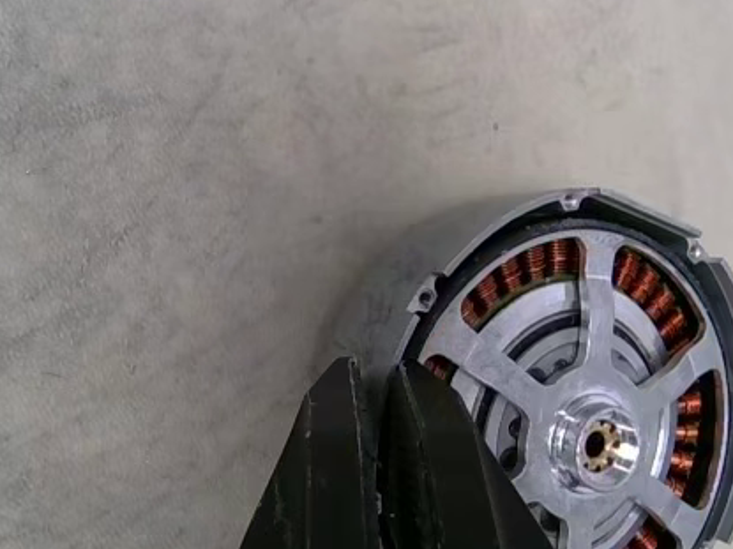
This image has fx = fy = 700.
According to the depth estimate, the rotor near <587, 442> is 0.12 m from the camera.
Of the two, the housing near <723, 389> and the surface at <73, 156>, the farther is the housing near <723, 389>.
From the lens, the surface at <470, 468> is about 0.07 m away.
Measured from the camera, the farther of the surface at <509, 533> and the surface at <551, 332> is the surface at <551, 332>.
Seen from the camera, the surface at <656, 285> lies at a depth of 0.12 m.
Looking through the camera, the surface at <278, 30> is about 0.12 m away.
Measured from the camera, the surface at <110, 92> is 0.11 m away.
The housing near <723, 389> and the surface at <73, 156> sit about 0.12 m from each other.
